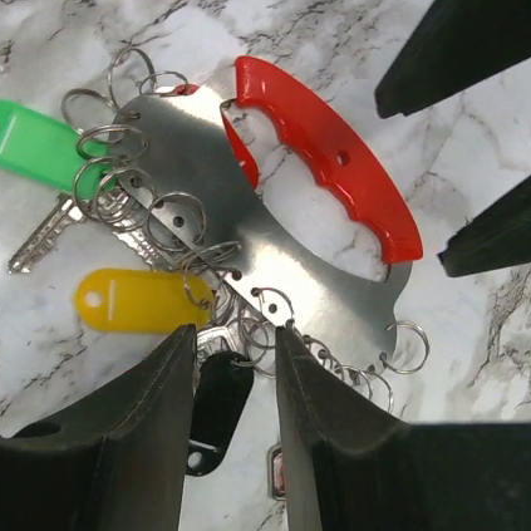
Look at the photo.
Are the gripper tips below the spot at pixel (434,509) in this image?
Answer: No.
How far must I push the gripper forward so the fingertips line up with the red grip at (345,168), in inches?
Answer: That'd be 3.5 inches.
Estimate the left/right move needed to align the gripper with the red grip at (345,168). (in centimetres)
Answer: 4.5 centimetres right, approximately.
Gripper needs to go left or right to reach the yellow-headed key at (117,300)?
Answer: I'm going with left.
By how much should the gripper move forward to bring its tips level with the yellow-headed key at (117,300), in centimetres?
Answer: Around 2.3 centimetres to go.
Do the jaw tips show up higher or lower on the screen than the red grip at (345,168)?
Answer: In the frame, the jaw tips appear lower than the red grip at (345,168).
